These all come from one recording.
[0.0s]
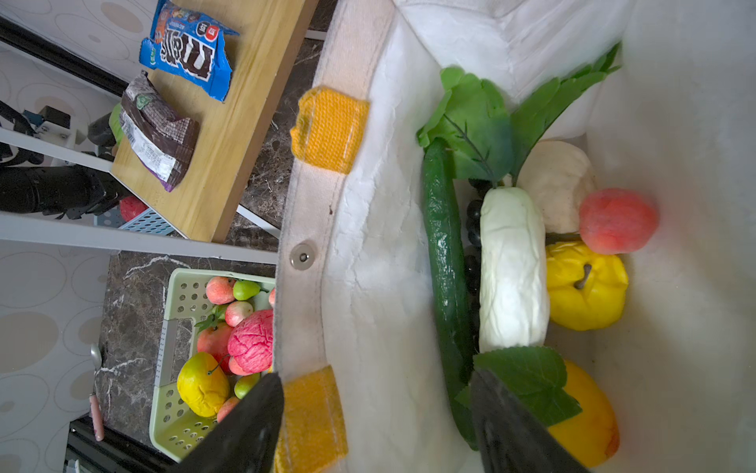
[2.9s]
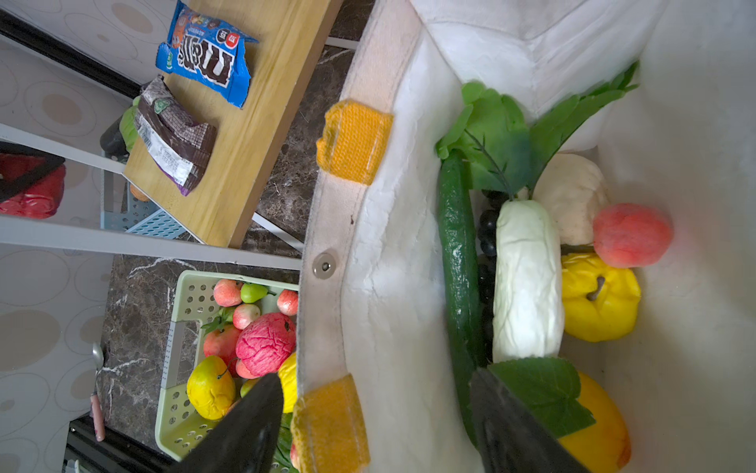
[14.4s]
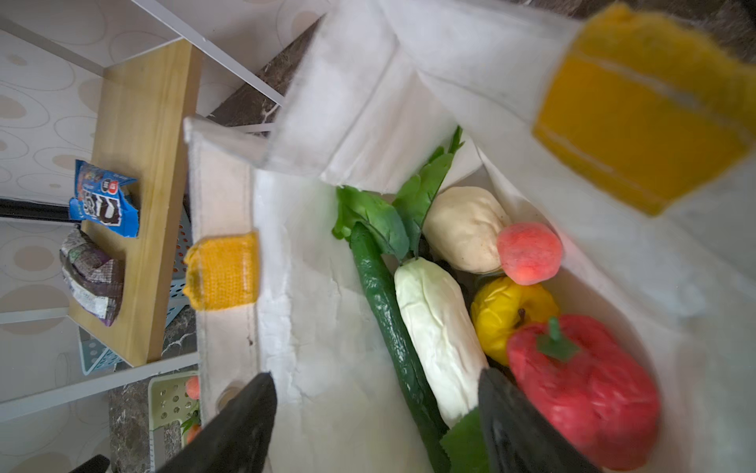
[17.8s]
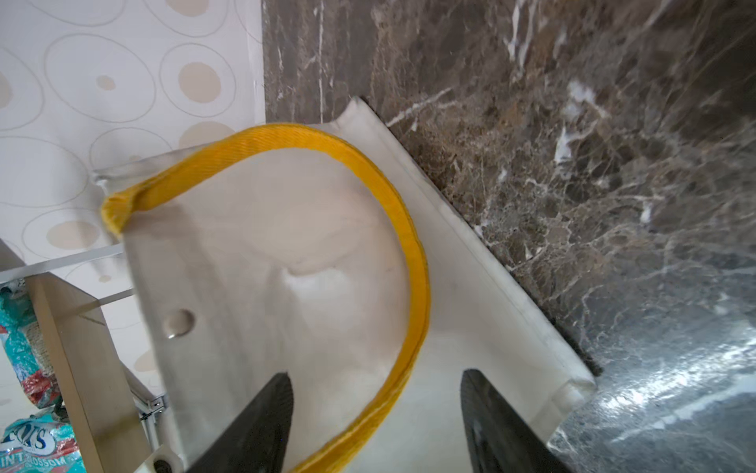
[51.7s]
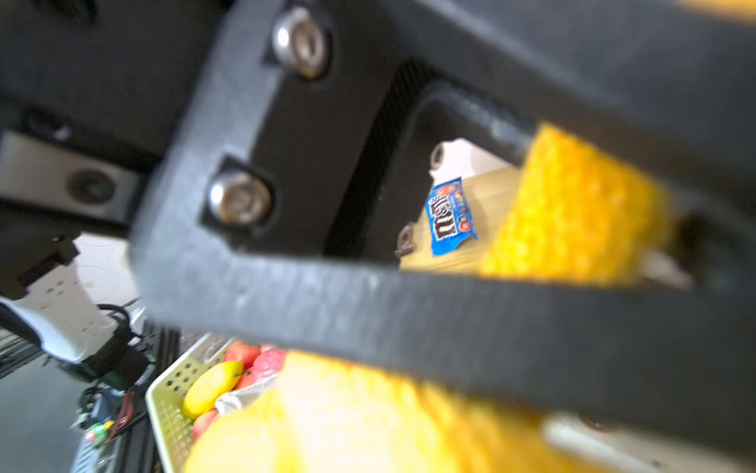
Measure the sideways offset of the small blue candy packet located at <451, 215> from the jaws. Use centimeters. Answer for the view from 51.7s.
right: 9.3 cm
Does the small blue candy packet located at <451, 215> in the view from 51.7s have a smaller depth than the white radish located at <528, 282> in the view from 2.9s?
no
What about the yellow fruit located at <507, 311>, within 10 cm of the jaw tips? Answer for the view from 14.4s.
no
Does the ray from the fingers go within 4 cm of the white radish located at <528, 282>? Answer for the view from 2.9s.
no
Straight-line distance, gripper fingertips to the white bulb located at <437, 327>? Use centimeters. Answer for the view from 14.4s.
around 9.1 cm
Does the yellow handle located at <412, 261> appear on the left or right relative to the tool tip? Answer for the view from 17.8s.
right
